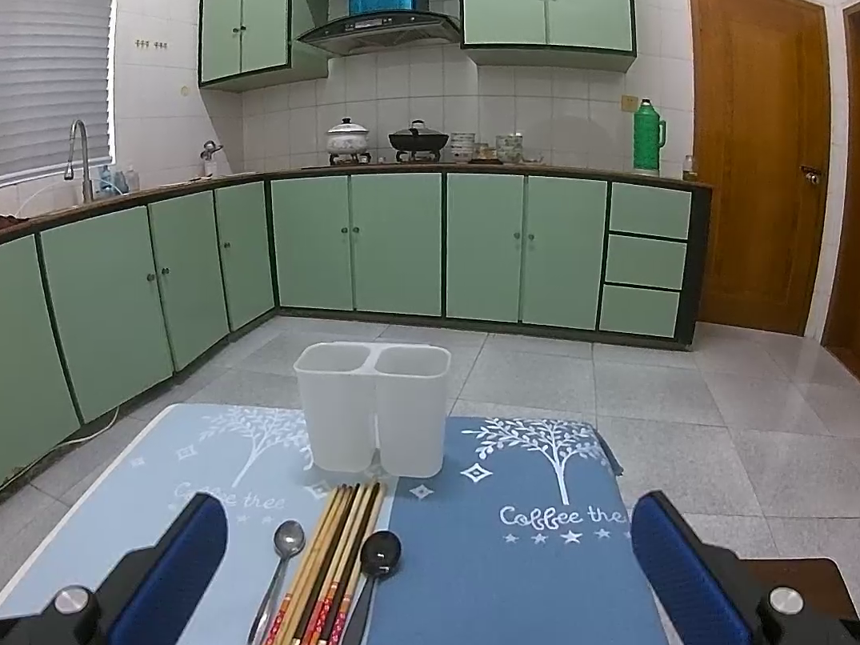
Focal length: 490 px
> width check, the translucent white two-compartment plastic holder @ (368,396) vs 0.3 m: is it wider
no
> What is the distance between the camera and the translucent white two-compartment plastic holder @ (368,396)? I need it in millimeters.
471 mm
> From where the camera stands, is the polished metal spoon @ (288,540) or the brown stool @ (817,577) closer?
the polished metal spoon
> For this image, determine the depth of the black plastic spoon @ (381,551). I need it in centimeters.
39 cm
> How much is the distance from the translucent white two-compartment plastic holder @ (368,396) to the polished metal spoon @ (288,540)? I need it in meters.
0.16 m
